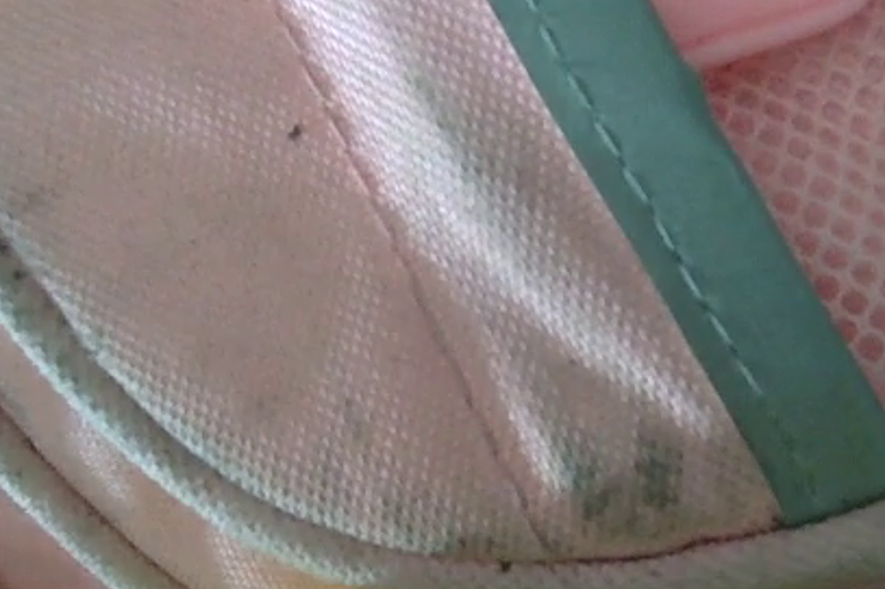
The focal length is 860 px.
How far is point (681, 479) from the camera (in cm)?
6.7
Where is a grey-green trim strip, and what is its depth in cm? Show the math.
Location: (657, 170)
Endpoints: (579, 160), (702, 91)
Size in pixels = sqrt((702 - 579)**2 + (160 - 91)**2) = 141 px
Physical size ~ 1.1 cm
Distance = focal length * physical size / size in pixels = 860 * 1.1 / 141 = 6.7 cm
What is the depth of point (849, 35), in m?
0.06
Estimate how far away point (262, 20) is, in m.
0.07
